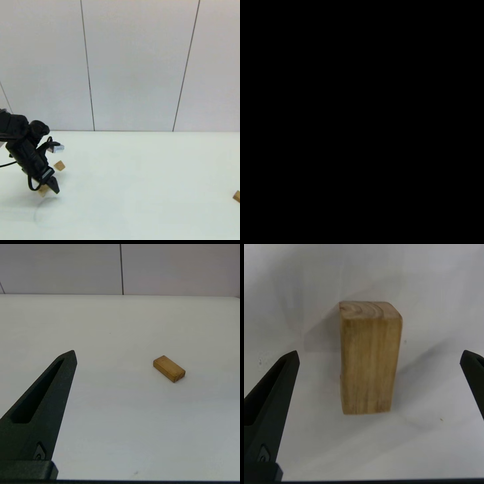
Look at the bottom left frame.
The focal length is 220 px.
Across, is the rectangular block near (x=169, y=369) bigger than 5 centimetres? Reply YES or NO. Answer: NO
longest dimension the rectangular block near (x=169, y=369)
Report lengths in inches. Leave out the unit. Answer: 2.4
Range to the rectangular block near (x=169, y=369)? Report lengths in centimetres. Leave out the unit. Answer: 39.3
